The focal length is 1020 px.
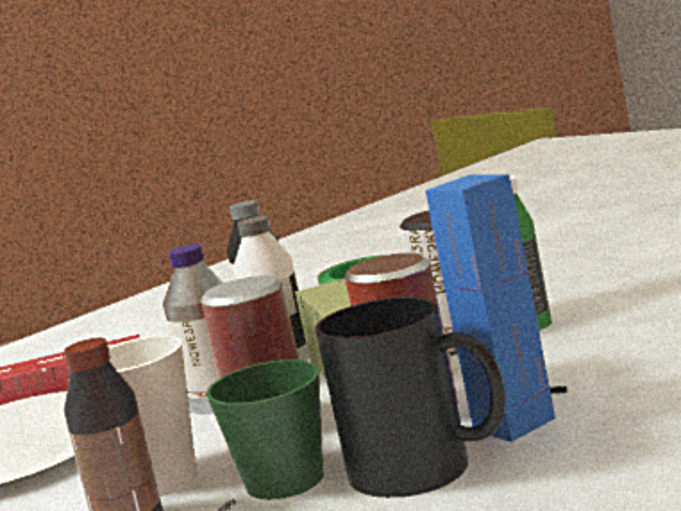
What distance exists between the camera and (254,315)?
0.783 meters

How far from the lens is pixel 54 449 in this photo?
2.871 ft

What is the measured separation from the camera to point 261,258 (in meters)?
0.962

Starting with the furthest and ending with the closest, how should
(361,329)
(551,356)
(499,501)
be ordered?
(551,356) > (361,329) > (499,501)

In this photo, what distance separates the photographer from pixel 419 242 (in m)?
0.905

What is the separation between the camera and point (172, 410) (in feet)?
2.436

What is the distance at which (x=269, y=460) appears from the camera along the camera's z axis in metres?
0.702

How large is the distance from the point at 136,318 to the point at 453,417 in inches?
26.44

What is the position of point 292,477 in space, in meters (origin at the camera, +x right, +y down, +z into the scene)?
(-0.034, 0.152, 0.709)

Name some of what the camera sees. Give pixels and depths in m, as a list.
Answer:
- box (492, 297): 0.715 m
- bottle (109, 447): 0.676 m
- mug (401, 395): 0.669 m
- cup (272, 427): 0.693 m

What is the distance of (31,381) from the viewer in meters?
1.002

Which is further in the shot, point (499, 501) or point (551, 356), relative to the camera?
point (551, 356)

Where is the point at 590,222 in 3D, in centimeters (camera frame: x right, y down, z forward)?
(30.8, -4.2, 130.0)

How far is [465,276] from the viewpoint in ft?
2.355

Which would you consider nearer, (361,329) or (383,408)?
(383,408)

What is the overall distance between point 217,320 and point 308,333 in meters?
0.181

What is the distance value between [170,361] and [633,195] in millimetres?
849

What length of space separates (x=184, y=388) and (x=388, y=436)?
16.8 cm
